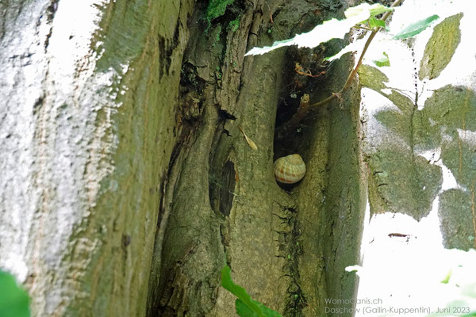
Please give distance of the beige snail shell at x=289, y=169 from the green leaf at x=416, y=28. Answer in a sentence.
The actual distance between the beige snail shell at x=289, y=169 and the green leaf at x=416, y=28 is close to 25.3 centimeters.
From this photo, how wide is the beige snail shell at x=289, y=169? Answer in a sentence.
The breadth of the beige snail shell at x=289, y=169 is about 3.5 centimeters.
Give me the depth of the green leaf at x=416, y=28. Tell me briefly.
The depth of the green leaf at x=416, y=28 is 64.2 centimeters.
